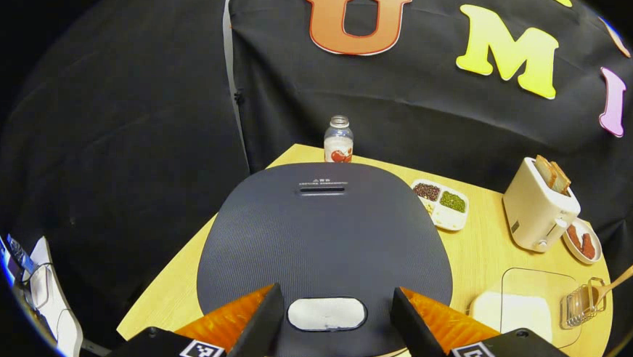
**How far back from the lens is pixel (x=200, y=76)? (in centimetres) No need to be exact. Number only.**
60

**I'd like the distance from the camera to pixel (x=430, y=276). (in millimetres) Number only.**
142

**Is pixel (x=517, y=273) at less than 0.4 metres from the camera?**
yes

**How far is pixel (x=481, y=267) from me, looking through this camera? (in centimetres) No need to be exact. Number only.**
30

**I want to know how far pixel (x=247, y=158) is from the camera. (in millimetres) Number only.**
893

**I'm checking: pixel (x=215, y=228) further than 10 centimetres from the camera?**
yes

